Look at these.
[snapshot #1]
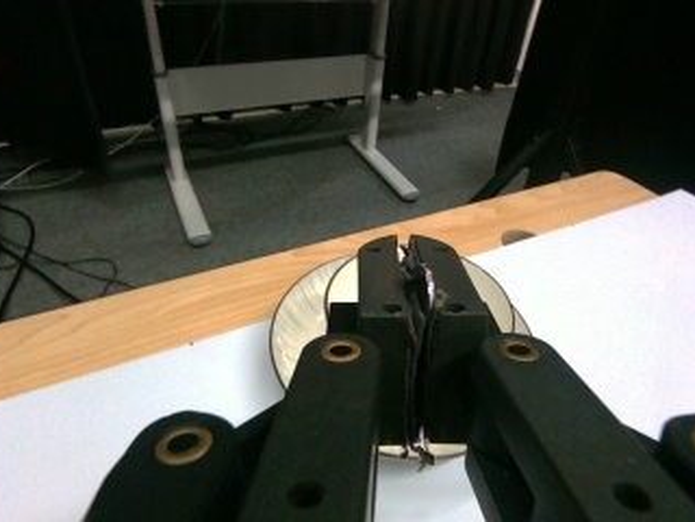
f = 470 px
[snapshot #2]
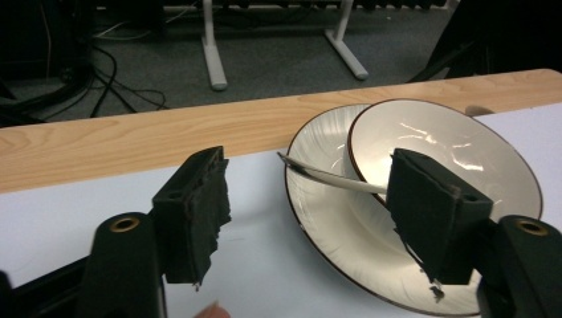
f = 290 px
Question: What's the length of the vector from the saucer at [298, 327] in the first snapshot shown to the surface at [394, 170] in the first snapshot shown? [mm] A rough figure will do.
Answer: The Euclidean distance from the saucer at [298, 327] in the first snapshot shown to the surface at [394, 170] in the first snapshot shown measures 1480 mm.

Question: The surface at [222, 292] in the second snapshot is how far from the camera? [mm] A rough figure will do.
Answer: The depth of the surface at [222, 292] in the second snapshot is 178 mm.

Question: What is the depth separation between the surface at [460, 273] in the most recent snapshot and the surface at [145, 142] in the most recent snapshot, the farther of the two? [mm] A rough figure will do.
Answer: The camera's distance to the surface at [145, 142] in the most recent snapshot is greater than its distance to the surface at [460, 273] in the most recent snapshot by 198 mm.

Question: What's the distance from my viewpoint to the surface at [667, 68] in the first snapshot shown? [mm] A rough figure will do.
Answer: The depth at the surface at [667, 68] in the first snapshot shown is 1082 mm.

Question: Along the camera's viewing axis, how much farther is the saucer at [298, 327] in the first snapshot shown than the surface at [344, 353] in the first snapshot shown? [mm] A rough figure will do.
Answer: Relative to the surface at [344, 353] in the first snapshot shown, the saucer at [298, 327] in the first snapshot shown is further back by 260 mm.

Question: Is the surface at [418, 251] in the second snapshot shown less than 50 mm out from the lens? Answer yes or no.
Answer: no

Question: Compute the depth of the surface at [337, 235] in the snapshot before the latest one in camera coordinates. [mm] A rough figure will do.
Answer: The surface at [337, 235] in the snapshot before the latest one appears at a camera distance of 1499 mm.

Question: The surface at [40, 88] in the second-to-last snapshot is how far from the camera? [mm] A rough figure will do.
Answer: The distance between the camera and the surface at [40, 88] in the second-to-last snapshot comes out to 1464 mm.

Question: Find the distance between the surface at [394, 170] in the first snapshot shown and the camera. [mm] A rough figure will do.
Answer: The surface at [394, 170] in the first snapshot shown appears at a camera distance of 1752 mm.

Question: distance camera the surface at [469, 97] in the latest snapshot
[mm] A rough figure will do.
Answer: The depth at the surface at [469, 97] in the latest snapshot is 396 mm.

